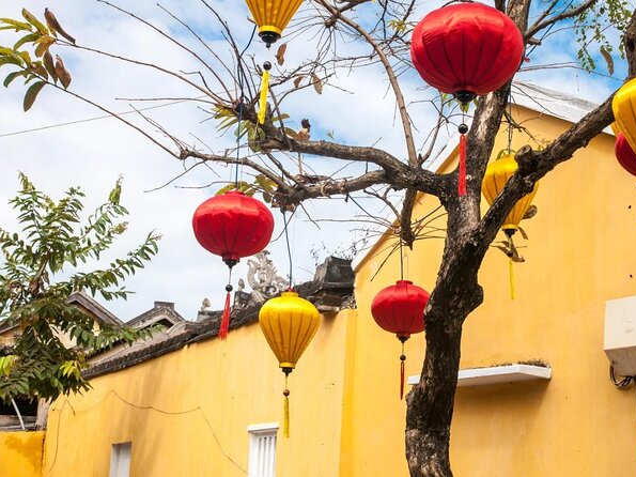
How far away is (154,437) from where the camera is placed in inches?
464

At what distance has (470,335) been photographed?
714 cm

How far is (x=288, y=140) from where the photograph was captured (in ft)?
18.3

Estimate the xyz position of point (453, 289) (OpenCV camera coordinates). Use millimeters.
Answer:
(739, 277, 5234)

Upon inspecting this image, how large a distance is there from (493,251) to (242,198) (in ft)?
7.27

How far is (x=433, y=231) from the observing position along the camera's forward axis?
767 cm

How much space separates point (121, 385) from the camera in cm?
1328

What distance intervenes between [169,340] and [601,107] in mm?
7759

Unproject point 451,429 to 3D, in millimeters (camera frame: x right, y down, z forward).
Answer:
(989, 1413, 7116)

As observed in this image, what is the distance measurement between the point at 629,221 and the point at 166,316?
13366 mm

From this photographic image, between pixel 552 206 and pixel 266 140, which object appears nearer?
pixel 266 140

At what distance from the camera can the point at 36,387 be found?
11.0 m

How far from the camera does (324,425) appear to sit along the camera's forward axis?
332 inches

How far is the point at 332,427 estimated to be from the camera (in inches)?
326

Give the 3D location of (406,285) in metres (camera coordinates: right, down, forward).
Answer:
(0.64, 0.34, 6.97)

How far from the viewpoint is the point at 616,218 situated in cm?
625

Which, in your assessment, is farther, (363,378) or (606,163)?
(363,378)

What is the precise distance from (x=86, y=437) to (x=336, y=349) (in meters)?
6.77

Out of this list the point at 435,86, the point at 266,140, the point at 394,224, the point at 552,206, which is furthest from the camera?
the point at 394,224

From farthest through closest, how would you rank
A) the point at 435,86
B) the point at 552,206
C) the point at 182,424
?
the point at 182,424
the point at 552,206
the point at 435,86

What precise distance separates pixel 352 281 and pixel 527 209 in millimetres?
3028

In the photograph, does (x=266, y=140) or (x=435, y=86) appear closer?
(x=435, y=86)

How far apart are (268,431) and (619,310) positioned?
4.37m
